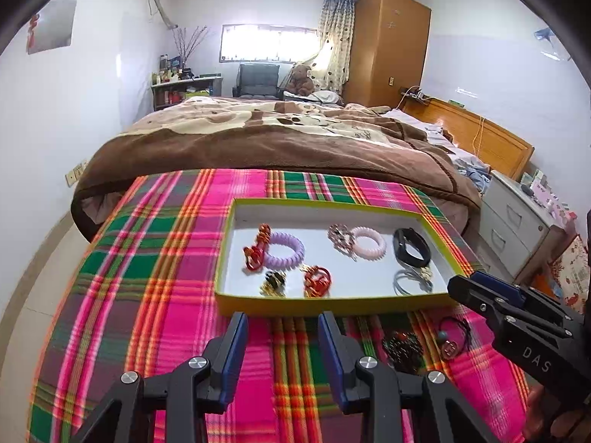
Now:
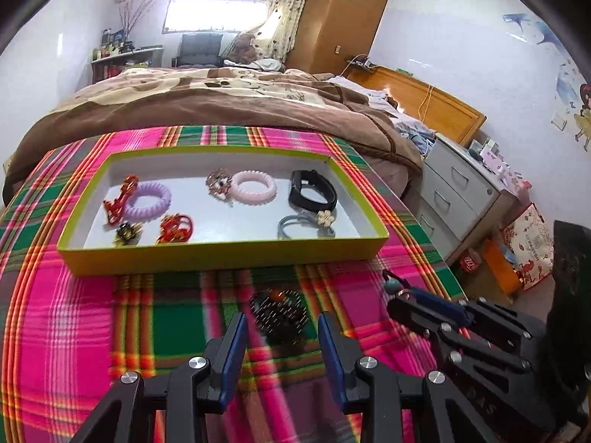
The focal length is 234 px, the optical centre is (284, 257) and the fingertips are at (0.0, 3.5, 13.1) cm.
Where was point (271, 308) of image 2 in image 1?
[399, 346]
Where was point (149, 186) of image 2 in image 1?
[280, 235]
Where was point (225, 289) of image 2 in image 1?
[363, 331]
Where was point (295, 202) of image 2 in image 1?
[401, 258]
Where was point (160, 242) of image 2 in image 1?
[308, 293]
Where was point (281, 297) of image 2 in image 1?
[406, 338]
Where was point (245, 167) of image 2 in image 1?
[357, 223]
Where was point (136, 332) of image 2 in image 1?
[296, 367]
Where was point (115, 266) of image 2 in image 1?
[270, 311]
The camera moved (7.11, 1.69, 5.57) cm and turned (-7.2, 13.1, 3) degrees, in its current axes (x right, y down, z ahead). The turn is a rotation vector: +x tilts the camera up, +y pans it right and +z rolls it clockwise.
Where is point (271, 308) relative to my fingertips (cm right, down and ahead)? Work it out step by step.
Same point in image 1: (399, 346)
Lens distortion: too large to triangulate
Depth ≈ 14.9 cm
Right of the camera = (x - centre x) × depth / focal length = (271 - 284) × 14.9 / 234 = -0.8 cm
Down from the camera = (y - centre y) × depth / focal length = (308 - 257) × 14.9 / 234 = 3.2 cm
From the fingertips = (right, down, depth) - fingertips = (-0.8, 3.2, 14.9) - (0.0, 3.5, 13.1) = (-0.8, -0.3, 1.8) cm
Between the fingers? no
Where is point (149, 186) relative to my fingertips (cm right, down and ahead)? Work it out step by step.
Same point in image 1: (280, 235)
Lens distortion: too large to triangulate
Depth ≈ 20.5 cm
Right of the camera ≈ -14.0 cm
Down from the camera ≈ -7.4 cm
From the fingertips = (right, down, depth) - fingertips = (-14.0, -7.4, 20.5) - (0.0, 3.5, 13.1) = (-14.0, -10.9, 7.4) cm
Between the fingers? no
